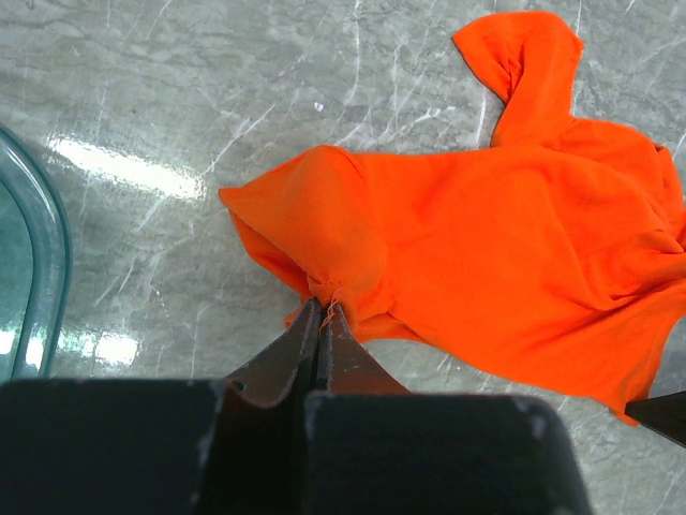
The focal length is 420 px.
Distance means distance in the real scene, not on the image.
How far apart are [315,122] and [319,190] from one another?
0.275 ft

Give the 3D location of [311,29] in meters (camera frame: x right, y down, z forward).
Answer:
(-0.023, -0.173, 0.312)

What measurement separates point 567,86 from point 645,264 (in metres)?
0.196

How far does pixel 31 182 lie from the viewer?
189 mm

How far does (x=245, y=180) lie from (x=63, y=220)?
13.0cm

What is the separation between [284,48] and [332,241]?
159 mm

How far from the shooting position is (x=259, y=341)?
31.7cm

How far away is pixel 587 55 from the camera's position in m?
0.409

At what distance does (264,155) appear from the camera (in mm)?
307

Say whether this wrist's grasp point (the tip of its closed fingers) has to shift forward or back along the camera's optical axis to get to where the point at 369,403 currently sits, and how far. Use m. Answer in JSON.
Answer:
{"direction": "back", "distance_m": 0.117}

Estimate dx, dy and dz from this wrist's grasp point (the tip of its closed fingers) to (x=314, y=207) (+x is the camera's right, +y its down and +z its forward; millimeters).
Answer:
(-10, -49, 105)

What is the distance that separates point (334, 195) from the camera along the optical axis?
26.8 centimetres

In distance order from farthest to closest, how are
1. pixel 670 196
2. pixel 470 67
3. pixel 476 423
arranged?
pixel 670 196
pixel 470 67
pixel 476 423

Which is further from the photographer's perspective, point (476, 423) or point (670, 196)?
point (670, 196)

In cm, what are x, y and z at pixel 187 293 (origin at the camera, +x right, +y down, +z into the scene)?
(-10.9, 2.3, 29.6)

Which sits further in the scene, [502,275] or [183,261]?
[502,275]

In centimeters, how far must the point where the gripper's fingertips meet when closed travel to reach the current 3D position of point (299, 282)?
16.3

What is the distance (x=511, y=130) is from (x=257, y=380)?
0.365m

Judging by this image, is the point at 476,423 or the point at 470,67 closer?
the point at 476,423

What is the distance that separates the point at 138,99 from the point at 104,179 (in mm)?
58

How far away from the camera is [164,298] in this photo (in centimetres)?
29.1

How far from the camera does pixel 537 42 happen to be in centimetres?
37.3

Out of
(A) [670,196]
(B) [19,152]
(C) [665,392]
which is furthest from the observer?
(C) [665,392]

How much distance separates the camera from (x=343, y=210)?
267mm

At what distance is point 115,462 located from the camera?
30mm

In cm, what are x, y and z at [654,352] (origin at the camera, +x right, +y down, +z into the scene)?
(34.1, 10.1, 45.3)

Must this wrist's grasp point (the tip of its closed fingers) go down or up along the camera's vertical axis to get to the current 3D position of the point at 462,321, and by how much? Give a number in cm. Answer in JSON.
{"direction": "down", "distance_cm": 3.5}
